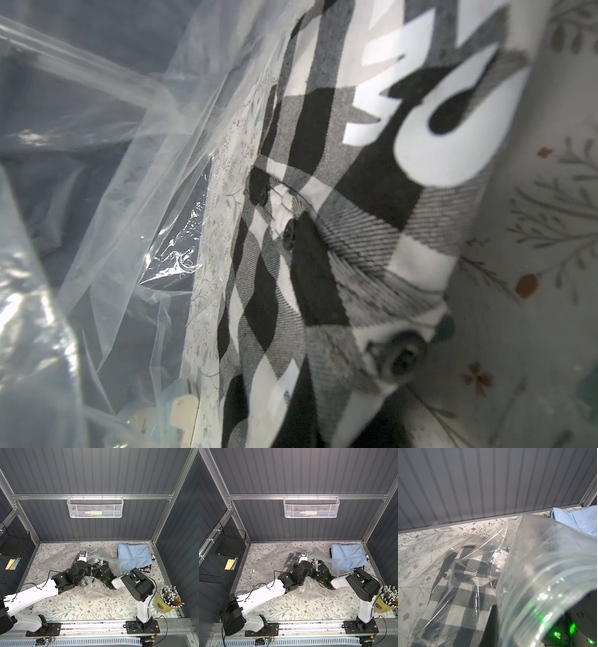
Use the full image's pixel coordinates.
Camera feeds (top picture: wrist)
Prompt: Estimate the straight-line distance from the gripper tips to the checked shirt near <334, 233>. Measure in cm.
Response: 4.6

